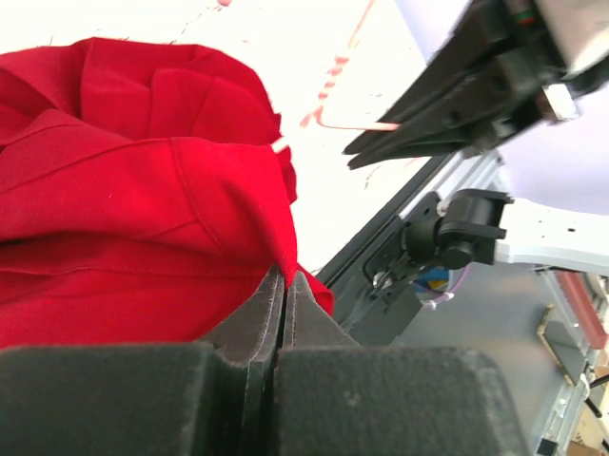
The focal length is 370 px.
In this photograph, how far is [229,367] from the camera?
4.2 cm

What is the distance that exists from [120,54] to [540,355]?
2.693ft

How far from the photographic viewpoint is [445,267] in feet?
1.541

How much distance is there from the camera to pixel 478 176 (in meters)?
0.670

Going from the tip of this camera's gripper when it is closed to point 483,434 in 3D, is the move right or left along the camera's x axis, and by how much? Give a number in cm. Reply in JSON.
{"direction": "right", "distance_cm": 2.0}

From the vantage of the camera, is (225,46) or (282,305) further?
(225,46)

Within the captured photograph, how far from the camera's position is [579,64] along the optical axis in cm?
16.8

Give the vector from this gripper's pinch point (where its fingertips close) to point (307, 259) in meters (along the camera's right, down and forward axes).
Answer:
(0.007, 0.015, 0.307)

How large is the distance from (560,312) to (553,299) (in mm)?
33

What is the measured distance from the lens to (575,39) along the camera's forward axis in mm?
161

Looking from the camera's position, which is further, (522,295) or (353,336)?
(522,295)

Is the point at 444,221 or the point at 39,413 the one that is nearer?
the point at 39,413

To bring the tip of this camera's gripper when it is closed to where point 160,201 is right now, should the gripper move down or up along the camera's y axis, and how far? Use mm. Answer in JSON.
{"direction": "up", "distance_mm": 34}

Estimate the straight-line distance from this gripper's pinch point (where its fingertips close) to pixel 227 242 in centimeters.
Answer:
4.2

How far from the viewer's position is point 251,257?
0.174m

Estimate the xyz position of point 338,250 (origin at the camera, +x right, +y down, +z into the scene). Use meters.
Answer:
(0.040, 0.023, 0.484)

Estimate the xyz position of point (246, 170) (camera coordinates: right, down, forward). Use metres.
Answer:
(-0.026, -0.027, 0.164)

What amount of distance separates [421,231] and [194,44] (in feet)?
1.161

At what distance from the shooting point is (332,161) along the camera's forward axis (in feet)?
1.628

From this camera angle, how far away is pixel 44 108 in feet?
0.963

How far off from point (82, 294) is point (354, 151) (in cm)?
19.4

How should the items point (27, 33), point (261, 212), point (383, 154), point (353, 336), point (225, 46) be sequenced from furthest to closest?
point (353, 336) → point (225, 46) → point (27, 33) → point (383, 154) → point (261, 212)

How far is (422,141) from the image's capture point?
23.9 centimetres

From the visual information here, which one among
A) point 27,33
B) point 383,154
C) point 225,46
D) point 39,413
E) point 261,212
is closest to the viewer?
point 39,413

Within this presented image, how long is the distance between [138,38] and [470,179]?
0.549 meters

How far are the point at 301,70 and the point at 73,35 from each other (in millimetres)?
256

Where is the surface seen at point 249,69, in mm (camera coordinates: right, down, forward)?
(-64, -183, 416)
